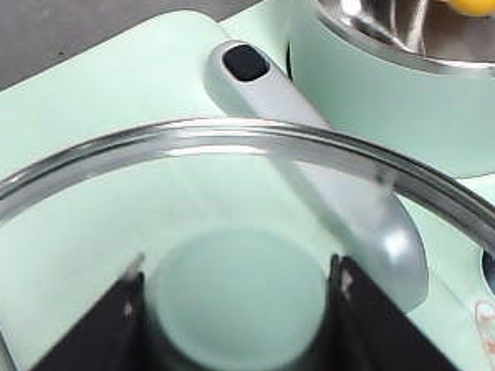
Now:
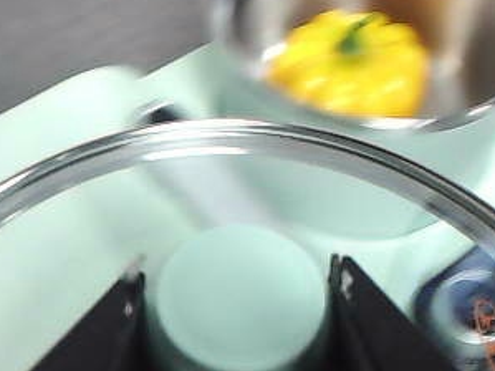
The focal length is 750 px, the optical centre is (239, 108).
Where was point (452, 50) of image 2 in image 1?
out of view
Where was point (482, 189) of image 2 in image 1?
out of view
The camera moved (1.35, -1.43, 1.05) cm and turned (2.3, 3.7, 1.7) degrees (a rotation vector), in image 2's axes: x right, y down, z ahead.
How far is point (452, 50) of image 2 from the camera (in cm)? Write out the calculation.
In image 1: out of view, so can't triangulate
Estimated depth: about 39.7 cm
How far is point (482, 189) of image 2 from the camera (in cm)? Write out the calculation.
In image 1: out of view, so can't triangulate
Estimated depth: about 38.6 cm
